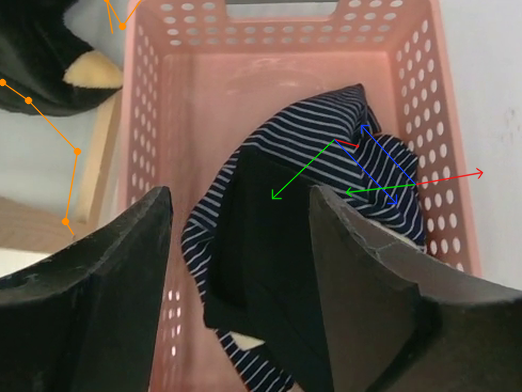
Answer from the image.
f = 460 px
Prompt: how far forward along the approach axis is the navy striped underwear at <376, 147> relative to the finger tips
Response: Counting only the direction the gripper points, the navy striped underwear at <376, 147> is ahead of the jaw tips by 126mm.

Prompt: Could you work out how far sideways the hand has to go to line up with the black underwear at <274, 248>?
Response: Measured sideways from the fingers, the position of the black underwear at <274, 248> is 18mm right.

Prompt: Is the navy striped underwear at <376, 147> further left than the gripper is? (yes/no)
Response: No

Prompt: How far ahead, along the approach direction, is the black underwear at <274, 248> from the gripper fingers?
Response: The black underwear at <274, 248> lies ahead of the gripper tips, along the gripper axis, by 33mm.

